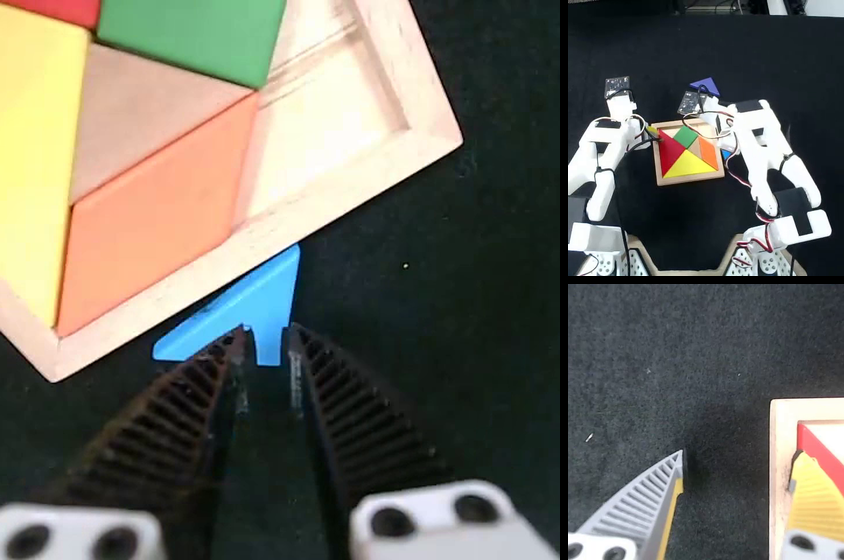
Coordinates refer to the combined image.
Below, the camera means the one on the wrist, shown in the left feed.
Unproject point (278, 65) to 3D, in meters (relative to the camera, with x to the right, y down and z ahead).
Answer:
(0.000, -0.050, 0.124)

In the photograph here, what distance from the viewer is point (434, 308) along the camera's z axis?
0.156 meters

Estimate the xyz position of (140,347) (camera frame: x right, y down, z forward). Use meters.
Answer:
(-0.038, 0.018, 0.148)

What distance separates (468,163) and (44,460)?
0.478ft

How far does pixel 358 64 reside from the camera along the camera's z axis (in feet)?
0.412

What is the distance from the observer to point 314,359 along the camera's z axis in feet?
0.387

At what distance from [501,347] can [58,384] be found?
0.131m

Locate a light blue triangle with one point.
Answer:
[244, 309]

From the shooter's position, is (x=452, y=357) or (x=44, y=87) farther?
(x=452, y=357)

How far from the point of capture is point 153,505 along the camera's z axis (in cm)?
8.2

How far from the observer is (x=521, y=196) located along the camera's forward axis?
0.146m

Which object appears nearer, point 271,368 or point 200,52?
point 200,52

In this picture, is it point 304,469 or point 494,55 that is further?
point 304,469

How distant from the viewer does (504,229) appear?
14.9 centimetres

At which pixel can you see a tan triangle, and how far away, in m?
(140, 111), 0.118 m

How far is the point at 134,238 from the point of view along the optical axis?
0.129m

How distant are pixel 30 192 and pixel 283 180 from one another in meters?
0.059

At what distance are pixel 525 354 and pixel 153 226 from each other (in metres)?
0.121

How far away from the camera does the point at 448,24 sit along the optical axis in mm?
126
